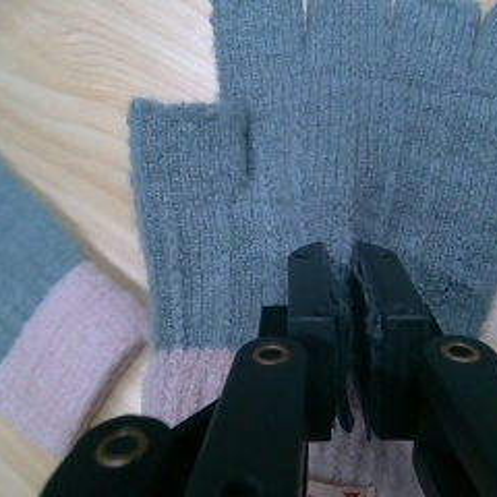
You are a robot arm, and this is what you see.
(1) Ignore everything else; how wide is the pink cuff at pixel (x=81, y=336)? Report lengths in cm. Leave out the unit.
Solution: 5.1
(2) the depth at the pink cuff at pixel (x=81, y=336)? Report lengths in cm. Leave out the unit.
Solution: 21.4
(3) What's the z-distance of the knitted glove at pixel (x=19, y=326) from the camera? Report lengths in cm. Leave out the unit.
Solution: 21.6
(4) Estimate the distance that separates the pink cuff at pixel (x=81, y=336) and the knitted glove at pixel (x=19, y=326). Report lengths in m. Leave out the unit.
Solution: 0.032
